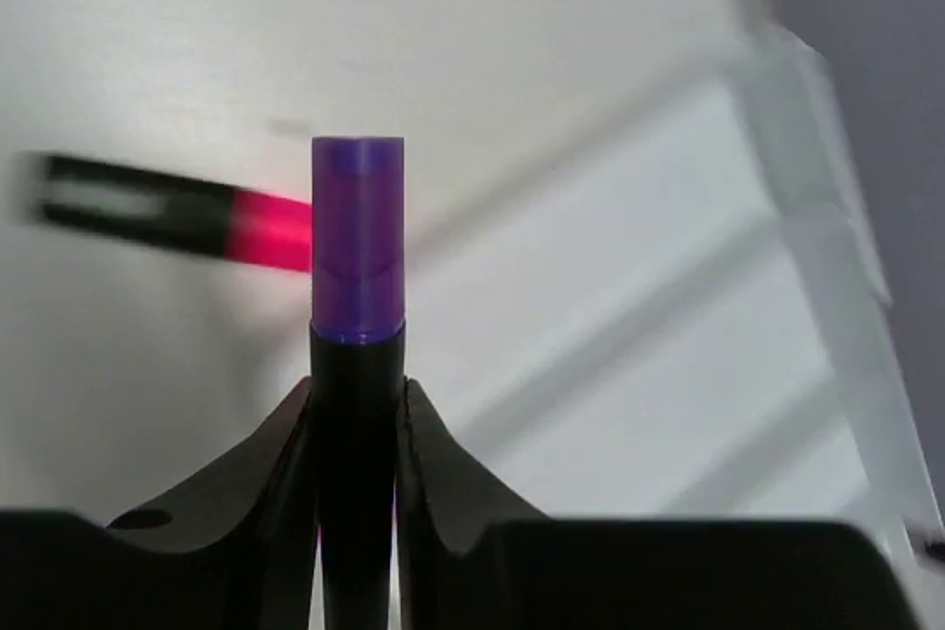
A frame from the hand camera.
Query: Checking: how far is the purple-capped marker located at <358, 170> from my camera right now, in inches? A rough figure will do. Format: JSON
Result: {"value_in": 4}
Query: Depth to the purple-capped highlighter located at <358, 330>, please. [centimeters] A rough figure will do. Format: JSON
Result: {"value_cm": 11}
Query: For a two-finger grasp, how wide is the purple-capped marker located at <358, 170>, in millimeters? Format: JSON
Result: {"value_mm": 14}
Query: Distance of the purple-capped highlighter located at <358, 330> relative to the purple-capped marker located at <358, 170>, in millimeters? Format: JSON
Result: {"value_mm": 26}
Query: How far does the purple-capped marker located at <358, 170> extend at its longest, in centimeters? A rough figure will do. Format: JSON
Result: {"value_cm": 3}
